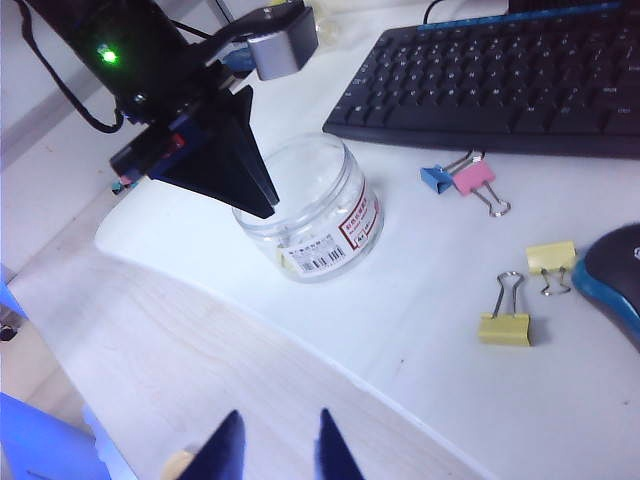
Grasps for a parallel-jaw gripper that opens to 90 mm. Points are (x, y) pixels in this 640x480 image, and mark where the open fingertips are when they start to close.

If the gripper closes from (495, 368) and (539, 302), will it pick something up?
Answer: Yes

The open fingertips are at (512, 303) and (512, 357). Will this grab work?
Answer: Yes

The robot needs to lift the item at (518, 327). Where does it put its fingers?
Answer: [[485, 368], [521, 294]]

